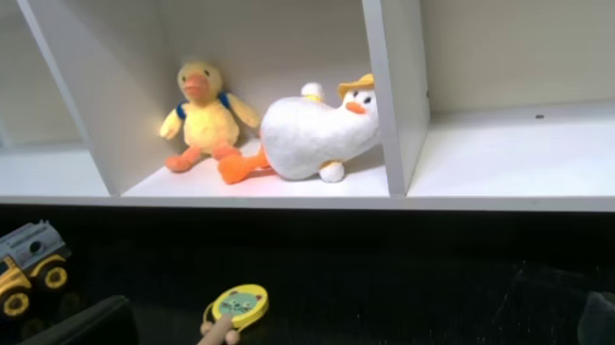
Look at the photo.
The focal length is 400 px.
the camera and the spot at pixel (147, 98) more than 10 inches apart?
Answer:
yes
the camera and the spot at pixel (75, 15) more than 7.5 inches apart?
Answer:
yes
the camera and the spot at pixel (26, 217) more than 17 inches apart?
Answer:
yes
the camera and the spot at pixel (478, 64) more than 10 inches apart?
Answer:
yes
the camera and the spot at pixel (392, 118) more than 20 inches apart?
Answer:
no
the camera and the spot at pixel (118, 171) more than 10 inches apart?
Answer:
yes
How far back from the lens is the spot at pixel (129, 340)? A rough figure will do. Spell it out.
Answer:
four inches
